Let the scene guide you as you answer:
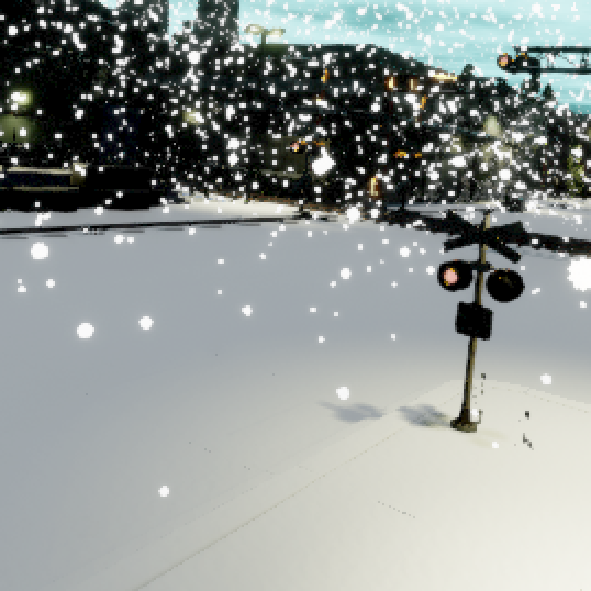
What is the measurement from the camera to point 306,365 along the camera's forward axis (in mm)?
12885

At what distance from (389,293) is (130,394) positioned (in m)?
11.0

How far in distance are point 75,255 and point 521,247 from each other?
21781 mm

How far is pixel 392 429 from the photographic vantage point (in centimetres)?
974

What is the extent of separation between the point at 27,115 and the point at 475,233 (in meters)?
24.5

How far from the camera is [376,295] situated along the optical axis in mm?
19686

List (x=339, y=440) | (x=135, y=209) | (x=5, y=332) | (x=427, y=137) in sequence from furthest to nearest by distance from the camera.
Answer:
(x=427, y=137) > (x=135, y=209) > (x=5, y=332) > (x=339, y=440)

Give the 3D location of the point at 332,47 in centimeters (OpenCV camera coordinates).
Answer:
(266, -1765, 4752)

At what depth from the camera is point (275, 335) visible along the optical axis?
14.6m

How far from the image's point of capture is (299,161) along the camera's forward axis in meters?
45.0

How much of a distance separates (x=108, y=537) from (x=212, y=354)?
232 inches

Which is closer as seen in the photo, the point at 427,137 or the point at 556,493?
the point at 556,493

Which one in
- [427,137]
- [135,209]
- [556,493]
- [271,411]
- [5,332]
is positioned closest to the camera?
[556,493]

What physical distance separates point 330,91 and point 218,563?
45.3 meters

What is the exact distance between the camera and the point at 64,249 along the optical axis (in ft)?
68.7

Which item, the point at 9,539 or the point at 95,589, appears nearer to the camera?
the point at 95,589

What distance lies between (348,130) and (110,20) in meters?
17.8

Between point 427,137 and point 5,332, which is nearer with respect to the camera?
point 5,332

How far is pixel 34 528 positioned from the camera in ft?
23.1

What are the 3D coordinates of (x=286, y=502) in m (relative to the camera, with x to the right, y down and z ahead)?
(-0.12, 1.96, 7.62)

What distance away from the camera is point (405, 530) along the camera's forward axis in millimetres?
7406

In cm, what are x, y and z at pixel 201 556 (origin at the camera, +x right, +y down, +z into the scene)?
(-83, 213, 651)

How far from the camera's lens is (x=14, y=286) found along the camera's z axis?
15.8 metres
